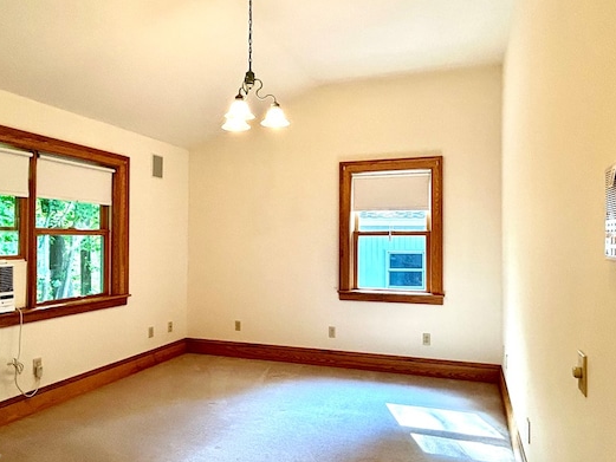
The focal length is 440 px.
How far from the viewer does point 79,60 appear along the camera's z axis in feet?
10.4

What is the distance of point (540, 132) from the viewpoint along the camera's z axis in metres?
1.99

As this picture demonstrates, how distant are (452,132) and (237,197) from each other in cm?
248

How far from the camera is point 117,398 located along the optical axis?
3.71 metres

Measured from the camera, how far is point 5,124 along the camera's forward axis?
325cm

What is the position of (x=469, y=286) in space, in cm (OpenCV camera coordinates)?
(159, 55, 427)

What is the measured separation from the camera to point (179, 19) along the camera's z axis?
3.07 meters

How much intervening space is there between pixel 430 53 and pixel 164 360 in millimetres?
4172

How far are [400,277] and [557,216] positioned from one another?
119 inches

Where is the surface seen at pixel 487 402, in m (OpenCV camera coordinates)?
(1.51, 1.44, 3.64)

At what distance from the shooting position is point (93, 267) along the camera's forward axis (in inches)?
167

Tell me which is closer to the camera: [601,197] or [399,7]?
[601,197]

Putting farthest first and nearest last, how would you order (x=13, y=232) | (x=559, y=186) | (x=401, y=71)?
(x=401, y=71), (x=13, y=232), (x=559, y=186)

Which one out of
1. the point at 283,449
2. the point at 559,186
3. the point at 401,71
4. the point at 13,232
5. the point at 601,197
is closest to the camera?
the point at 601,197

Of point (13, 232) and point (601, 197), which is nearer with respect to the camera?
point (601, 197)

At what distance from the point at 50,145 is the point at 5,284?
1.16 metres

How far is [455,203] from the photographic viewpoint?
4.32 metres

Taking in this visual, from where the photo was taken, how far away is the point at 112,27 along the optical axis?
2.94 m

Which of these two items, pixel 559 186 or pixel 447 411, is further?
pixel 447 411

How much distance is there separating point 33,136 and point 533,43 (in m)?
3.53

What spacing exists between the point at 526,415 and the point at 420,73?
10.7ft

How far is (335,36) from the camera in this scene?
352cm

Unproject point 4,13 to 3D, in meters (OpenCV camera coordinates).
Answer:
(-1.78, -1.27, 2.58)
